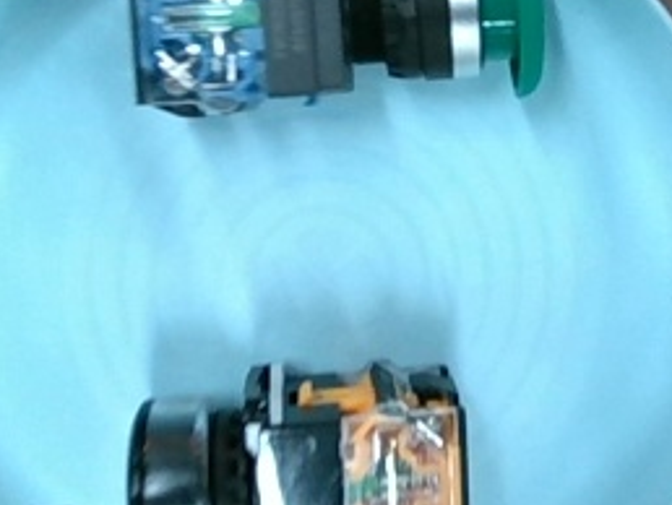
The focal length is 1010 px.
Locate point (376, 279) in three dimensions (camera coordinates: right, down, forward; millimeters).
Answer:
(9, 6, 226)

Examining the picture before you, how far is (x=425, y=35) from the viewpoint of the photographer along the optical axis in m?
0.189

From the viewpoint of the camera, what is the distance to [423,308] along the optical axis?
22.6 cm

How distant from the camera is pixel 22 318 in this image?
22.8 cm

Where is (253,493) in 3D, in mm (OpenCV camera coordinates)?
(-15, 47, 207)

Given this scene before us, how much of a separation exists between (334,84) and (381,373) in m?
0.067

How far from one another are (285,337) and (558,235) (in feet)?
0.212

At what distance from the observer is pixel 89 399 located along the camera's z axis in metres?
0.232

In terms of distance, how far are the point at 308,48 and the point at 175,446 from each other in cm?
8.2

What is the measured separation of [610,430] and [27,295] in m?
0.132

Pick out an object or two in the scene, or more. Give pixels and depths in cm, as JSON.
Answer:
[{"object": "light blue plate", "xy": [35, 290], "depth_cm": 22.7}, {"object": "orange switch", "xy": [324, 464], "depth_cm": 20.4}]

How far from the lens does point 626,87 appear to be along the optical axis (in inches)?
8.26

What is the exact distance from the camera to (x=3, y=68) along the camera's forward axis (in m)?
0.214

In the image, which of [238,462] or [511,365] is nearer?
[238,462]

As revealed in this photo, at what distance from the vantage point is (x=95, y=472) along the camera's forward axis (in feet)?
0.770

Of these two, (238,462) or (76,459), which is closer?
(238,462)

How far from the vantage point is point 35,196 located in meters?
0.223
